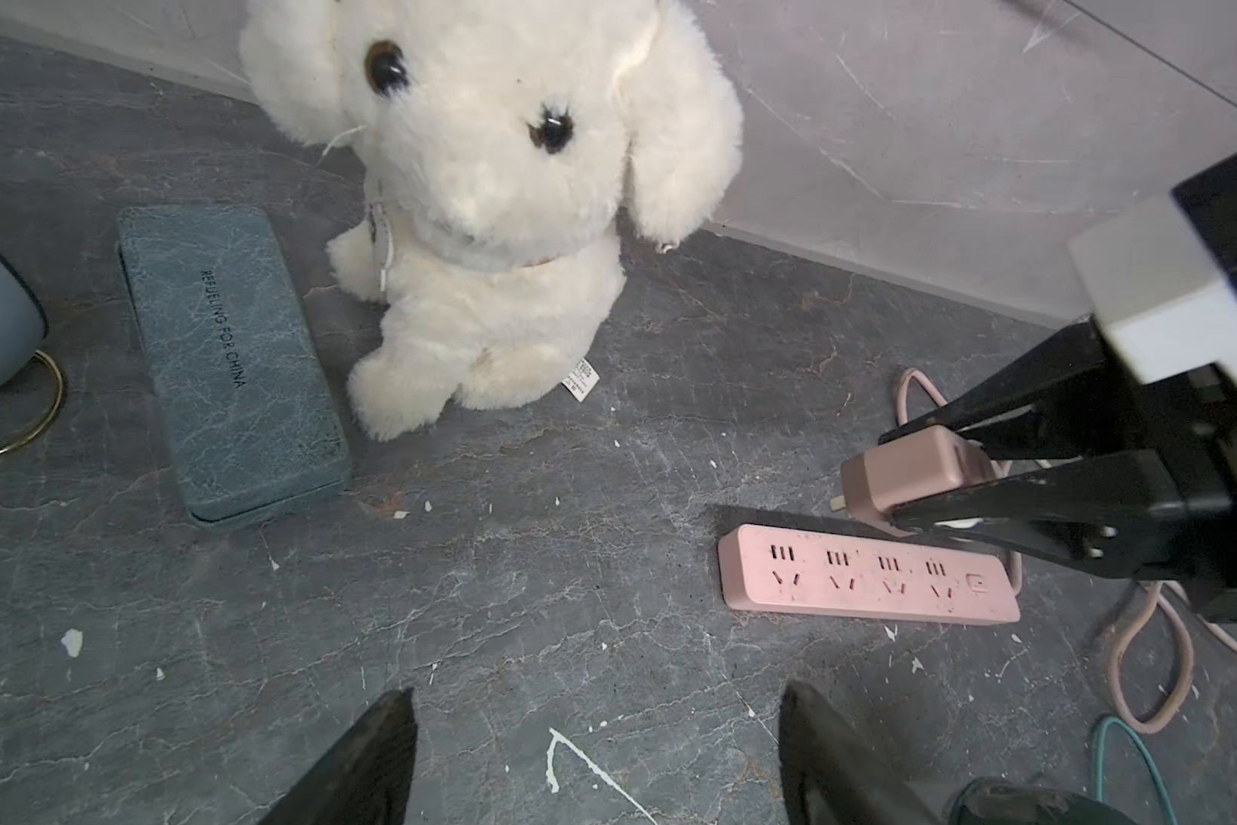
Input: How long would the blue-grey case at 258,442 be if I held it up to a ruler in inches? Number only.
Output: 6.4
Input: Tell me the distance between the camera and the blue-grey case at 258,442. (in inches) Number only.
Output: 8.9
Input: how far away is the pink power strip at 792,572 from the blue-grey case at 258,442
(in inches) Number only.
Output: 11.4
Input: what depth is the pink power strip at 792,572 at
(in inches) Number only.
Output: 12.1
